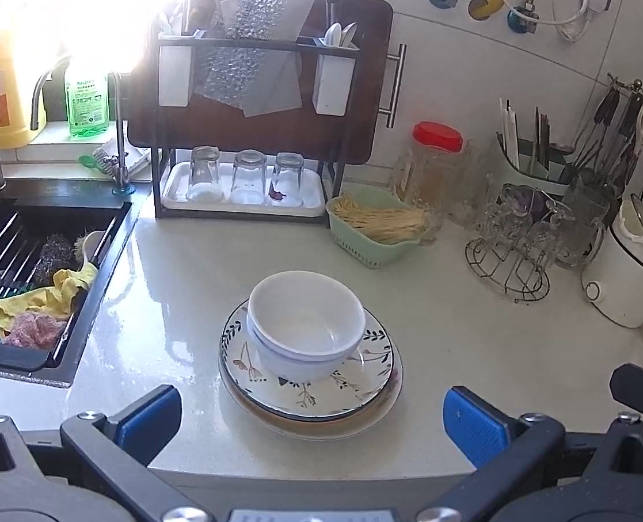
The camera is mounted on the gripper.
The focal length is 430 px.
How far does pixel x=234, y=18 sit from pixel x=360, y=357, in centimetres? 46.2 cm
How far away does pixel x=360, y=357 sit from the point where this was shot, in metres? 0.476 m
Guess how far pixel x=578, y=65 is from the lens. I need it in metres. 0.698 m
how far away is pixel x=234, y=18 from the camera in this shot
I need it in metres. 0.504 m
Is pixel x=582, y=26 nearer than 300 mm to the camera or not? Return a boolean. False
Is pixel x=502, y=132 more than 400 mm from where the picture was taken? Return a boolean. True
